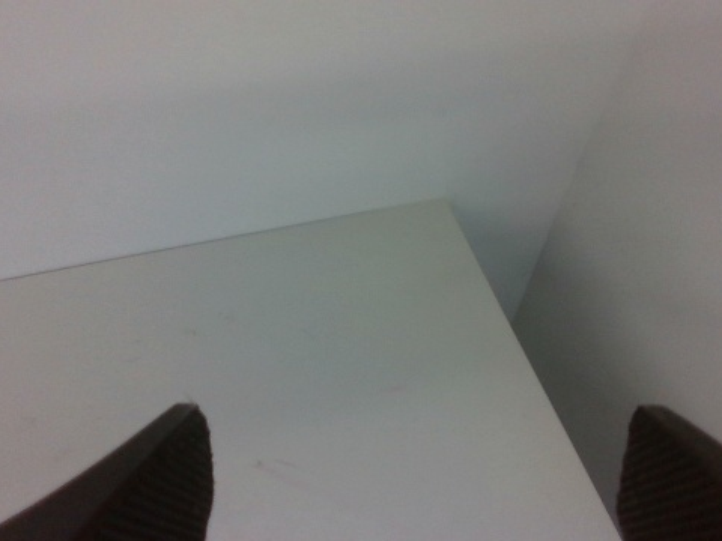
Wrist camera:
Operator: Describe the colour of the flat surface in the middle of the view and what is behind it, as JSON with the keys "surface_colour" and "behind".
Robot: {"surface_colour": "pale grey or off-white", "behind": "a plain pale wall"}
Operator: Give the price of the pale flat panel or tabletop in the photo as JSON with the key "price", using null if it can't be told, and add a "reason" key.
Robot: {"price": null, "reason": "The price can't be told from the photo."}
Operator: Which one is more distant from the lens: the spot at (399, 39) or the spot at (26, 41)?
Robot: spot at (399, 39)
Operator: How far into the scene is the spot at (6, 104), counting from the camera (millimetres)? Just the number.
Robot: 473
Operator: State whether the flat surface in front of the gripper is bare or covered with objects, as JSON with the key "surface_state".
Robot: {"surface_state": "bare"}
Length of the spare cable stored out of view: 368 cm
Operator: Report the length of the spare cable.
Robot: 368 cm
